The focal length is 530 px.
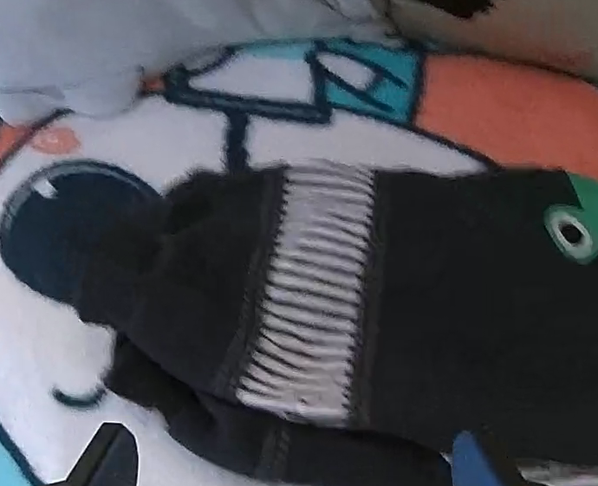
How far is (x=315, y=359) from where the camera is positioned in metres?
0.200

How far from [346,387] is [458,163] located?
0.484ft

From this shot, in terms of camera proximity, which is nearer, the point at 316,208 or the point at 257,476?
the point at 257,476

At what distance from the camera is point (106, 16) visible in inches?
10.51

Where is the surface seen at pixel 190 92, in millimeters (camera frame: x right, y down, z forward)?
(-66, -93, 312)

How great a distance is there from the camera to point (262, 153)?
0.285 meters

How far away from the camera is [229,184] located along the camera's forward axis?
0.800 feet

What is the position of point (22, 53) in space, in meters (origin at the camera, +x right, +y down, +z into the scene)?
(-0.163, -0.116, 0.272)

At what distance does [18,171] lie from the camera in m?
0.285

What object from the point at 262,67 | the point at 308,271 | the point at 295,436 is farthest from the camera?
the point at 262,67

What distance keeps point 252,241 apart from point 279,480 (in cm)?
9.8

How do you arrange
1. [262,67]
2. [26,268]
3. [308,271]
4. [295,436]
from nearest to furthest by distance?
1. [295,436]
2. [308,271]
3. [26,268]
4. [262,67]

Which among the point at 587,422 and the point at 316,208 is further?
the point at 316,208

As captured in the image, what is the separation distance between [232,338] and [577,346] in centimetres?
14.8

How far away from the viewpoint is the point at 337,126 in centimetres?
29.3

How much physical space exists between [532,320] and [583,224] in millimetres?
72

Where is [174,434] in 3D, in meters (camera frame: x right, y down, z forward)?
(-0.049, 0.075, 0.196)

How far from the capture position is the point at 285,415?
0.186 metres

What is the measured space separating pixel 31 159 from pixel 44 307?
105mm

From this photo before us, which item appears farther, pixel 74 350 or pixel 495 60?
pixel 495 60

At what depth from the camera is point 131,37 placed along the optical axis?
0.931 ft

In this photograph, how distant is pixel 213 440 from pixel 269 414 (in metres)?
0.025

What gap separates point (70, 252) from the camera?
254mm
